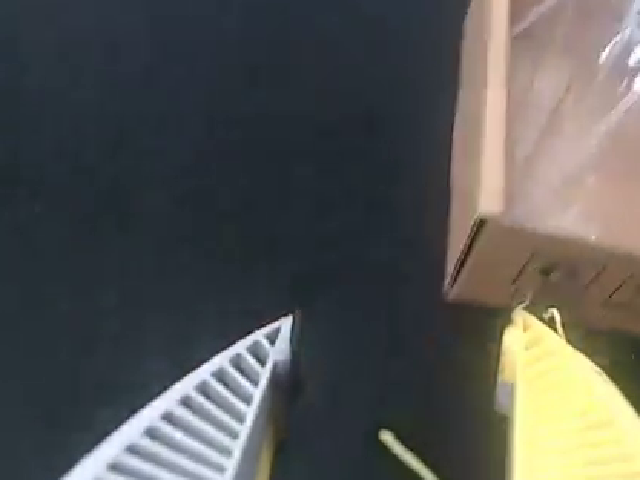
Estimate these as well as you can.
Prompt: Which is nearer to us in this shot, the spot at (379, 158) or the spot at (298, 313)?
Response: Looking at the spot at (379, 158) and the spot at (298, 313), the camera sits closer to the spot at (298, 313).

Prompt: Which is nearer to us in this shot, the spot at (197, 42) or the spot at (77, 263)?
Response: Looking at the spot at (197, 42) and the spot at (77, 263), the camera sits closer to the spot at (77, 263).

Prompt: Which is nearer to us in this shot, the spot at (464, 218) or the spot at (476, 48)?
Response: Looking at the spot at (464, 218) and the spot at (476, 48), the camera sits closer to the spot at (464, 218).

